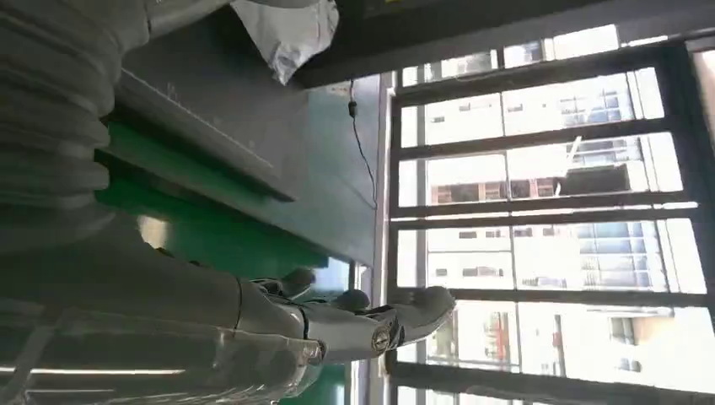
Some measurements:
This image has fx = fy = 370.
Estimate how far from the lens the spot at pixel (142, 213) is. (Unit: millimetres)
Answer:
Approximately 328 mm.
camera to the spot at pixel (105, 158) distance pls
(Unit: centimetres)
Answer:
It's roughly 26.6 cm from the lens.
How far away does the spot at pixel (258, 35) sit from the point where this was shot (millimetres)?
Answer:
Close to 325 mm.
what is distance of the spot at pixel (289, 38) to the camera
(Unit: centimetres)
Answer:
The depth is 33.3 cm.
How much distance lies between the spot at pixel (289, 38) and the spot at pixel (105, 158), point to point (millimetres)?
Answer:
Estimated: 183 mm.
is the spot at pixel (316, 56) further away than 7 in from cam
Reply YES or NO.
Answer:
YES
